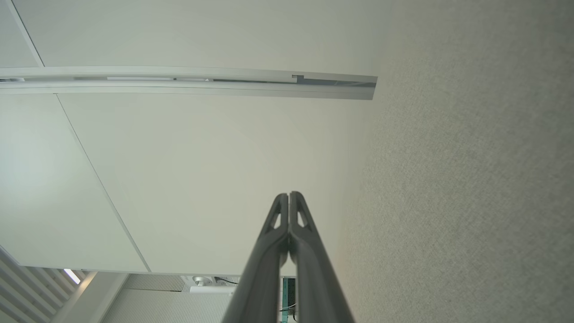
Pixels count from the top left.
What distance separates the point at [484, 221] from the camera? (Unit: cm)
I'd say 14.5 cm.
Which object, the point at [54, 116] or the point at [46, 250], has more distance to the camera?
It's the point at [46, 250].
Roughly how much farther back than the point at [441, 254] is the point at [84, 176]? (Unit: cm)
Around 63.7 cm, I think.
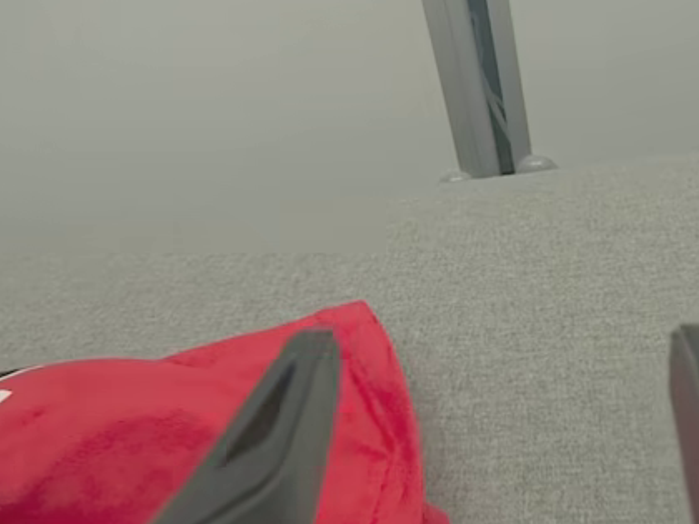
What distance separates the point at [403, 323] from the camera? (Unit: cm)
I'd say 30.6 cm.
Which object, the point at [40, 380] or the point at [180, 233], has more distance to the camera?
It's the point at [180, 233].
Roughly how much farther back than the point at [203, 390] is the point at [0, 2]? (Unit: cm)
Around 51.1 cm, I think.
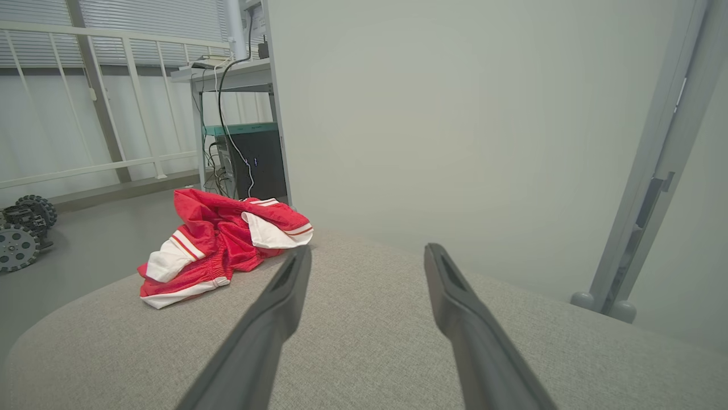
What distance separates the point at [102, 56] from the camera? (Unit: cm)
I'd say 204.2 cm.
Which object, the point at [193, 314] or the point at [460, 258], has more distance to the camera?
It's the point at [460, 258].
Roughly how much farther back than the point at [287, 173] is the point at [100, 140]? (Unit: cm)
Around 114.2 cm, I think.
